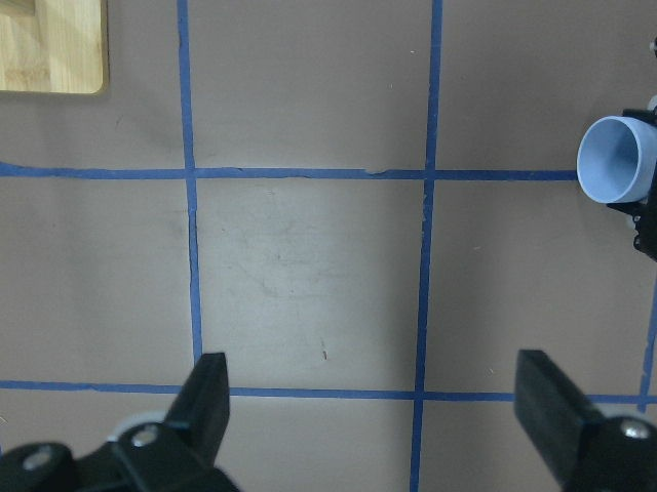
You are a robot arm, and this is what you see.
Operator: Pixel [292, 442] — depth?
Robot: 537 mm
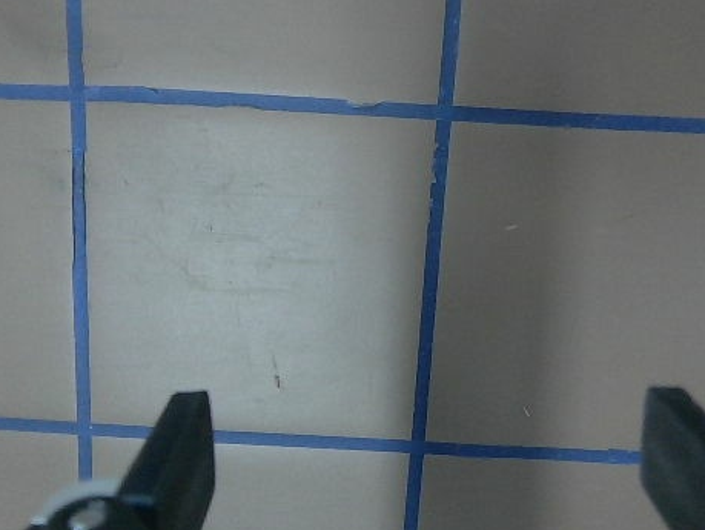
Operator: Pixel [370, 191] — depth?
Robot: 477 mm
